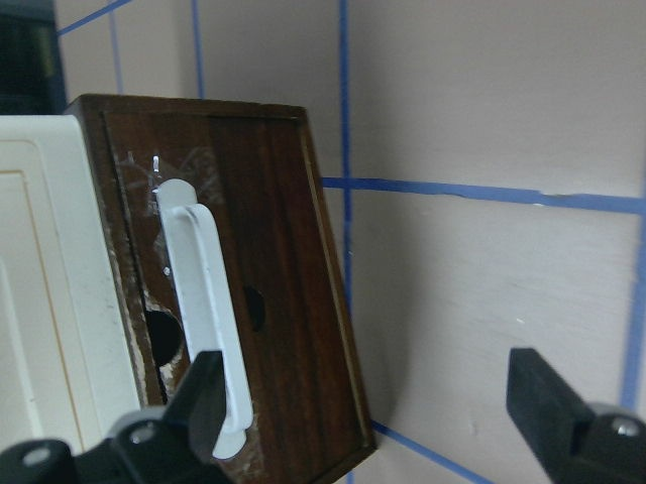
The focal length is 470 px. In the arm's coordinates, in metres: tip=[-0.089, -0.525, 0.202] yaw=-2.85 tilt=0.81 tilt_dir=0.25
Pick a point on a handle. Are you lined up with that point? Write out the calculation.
Handle: at (189, 226)
Going straight down, the gripper lands at: (595, 257)
Gap right in the picture ≈ -0.210 m
Gap up in the picture ≈ 0.019 m
Picture right, in the arm's axes = (cos(yaw), sin(yaw)) = (cos(-2.85), sin(-2.85)) = (-0.958, -0.287)
Picture up, in the arm's axes = (-sin(yaw), cos(yaw)) = (0.287, -0.958)
Move = gap right × picture right + gap up × picture up = -0.210 × (-0.958, -0.287) + 0.019 × (0.287, -0.958) = (0.207, 0.042) m
Goal = tip + move = (-0.089, -0.525) + (0.207, 0.042) = (0.118, -0.483) m
Length of the move = √(0.207² + 0.042²) = 0.211 m
Lined up (within 0.02 m)? 0.211 ≥ 0.02, so no
